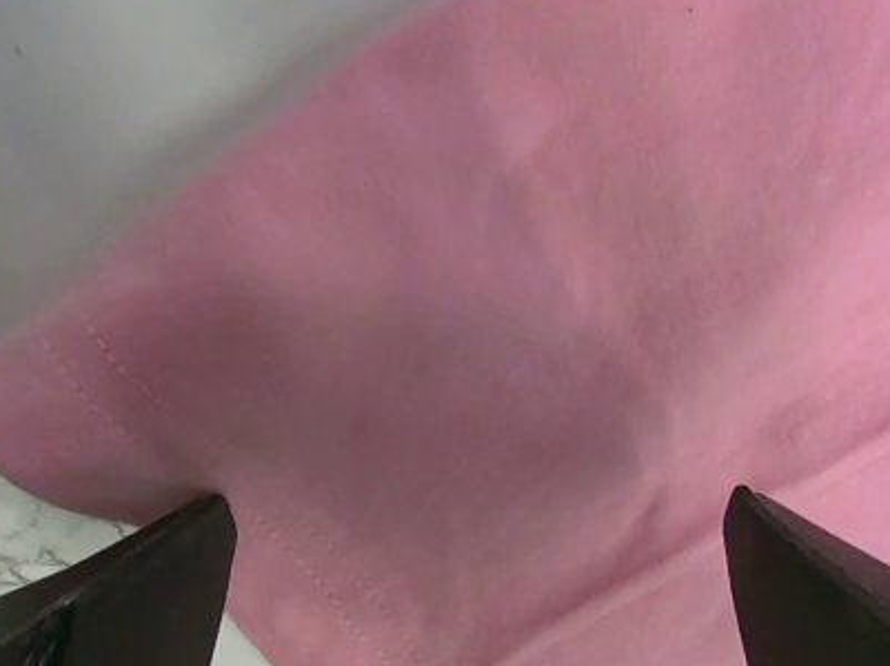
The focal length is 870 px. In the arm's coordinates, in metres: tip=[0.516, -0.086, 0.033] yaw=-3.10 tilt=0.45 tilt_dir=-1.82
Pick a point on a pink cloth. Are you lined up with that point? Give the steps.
Pink cloth: pixel (777, 187)
Going straight down, the gripper lands at: (461, 459)
Offset right in the image ≈ 0.056 m
Offset up in the image ≈ 0.049 m
Image right, in the arm's axes = (cos(yaw), sin(yaw)) = (cos(-3.10), sin(-3.10)) = (-0.999, -0.042)
Image up, in the arm's axes = (-sin(yaw), cos(yaw)) = (0.042, -0.999)
Move = offset right * image right + offset up * image up = 0.056 * (-0.999, -0.042) + 0.049 * (0.042, -0.999) = (-0.054, -0.051) m
Goal = tip + move = (0.516, -0.086) + (-0.054, -0.051) = (0.462, -0.137) m
Length of the move = sqrt((-0.054)^2 + (-0.051)^2) = 0.074 m
Lined up (within 0.02 m)? 0.074 >= 0.02, so no
